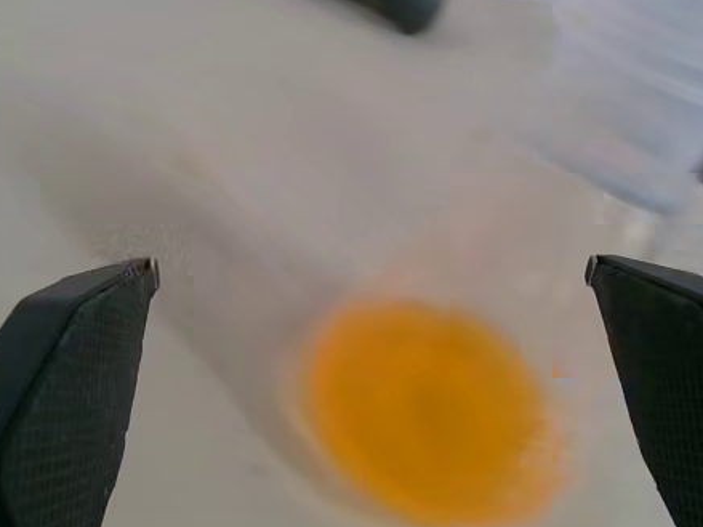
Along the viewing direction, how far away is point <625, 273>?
approx. 9.3 centimeters
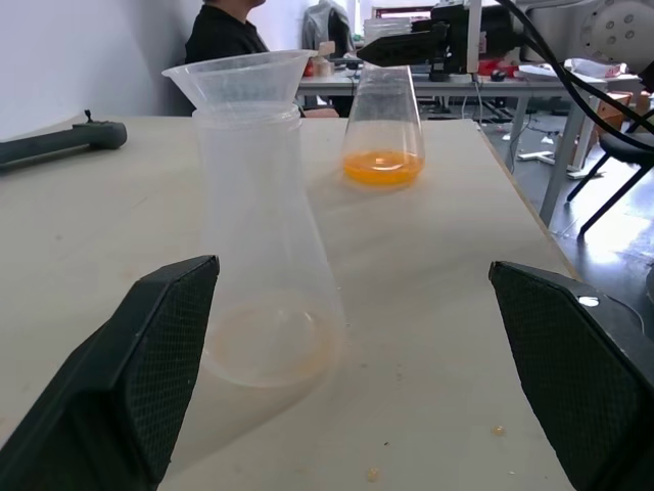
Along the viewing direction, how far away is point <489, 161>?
approx. 51.4 centimeters
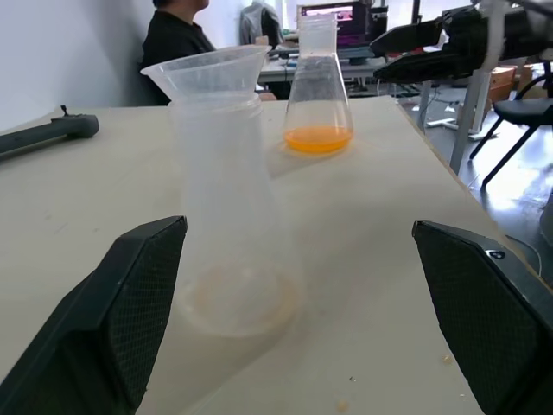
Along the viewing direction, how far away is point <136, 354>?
approx. 6.7 centimeters
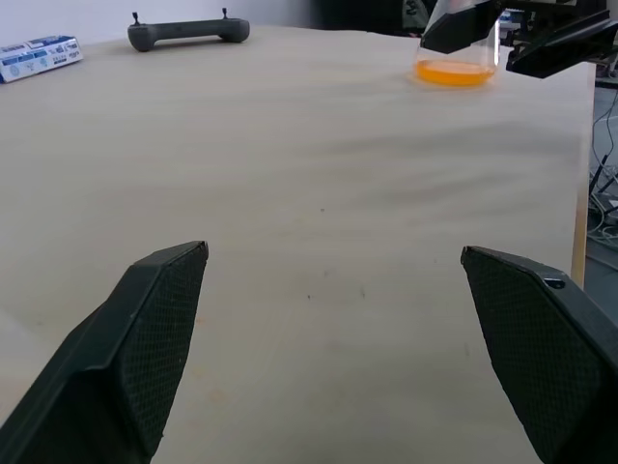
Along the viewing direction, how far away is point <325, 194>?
approx. 22.2 centimeters
